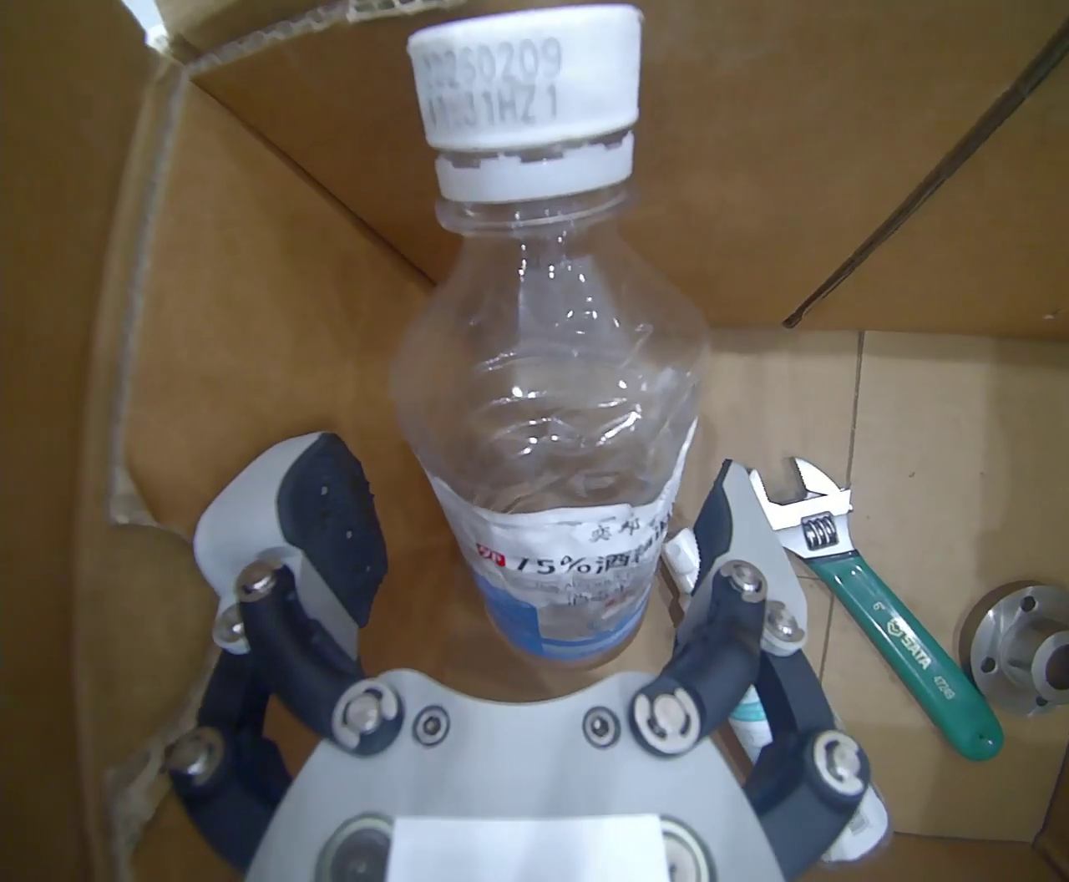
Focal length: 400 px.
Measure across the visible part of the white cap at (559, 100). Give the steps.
True size: about 3.2 cm
Opposite edges: (422, 119), (638, 90)
Apparent size = sqrt((638 - 422)^2 + (119 - 90)^2) = 218 px
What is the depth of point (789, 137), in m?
0.088
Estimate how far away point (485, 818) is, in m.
0.051
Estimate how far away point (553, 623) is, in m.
0.115
